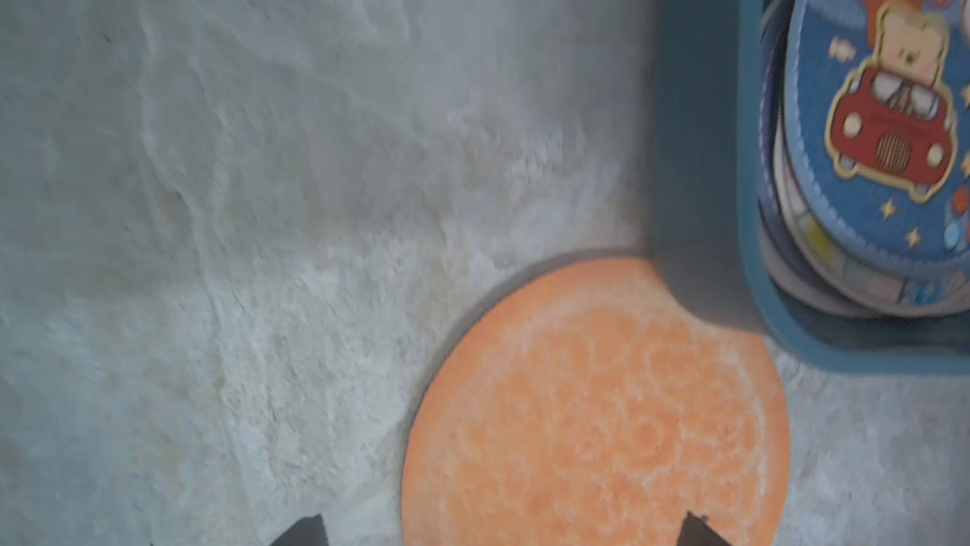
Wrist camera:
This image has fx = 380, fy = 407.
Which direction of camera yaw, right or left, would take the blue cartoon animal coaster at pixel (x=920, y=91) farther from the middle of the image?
Left
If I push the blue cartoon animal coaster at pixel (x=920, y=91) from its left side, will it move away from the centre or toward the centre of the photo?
Away from the centre
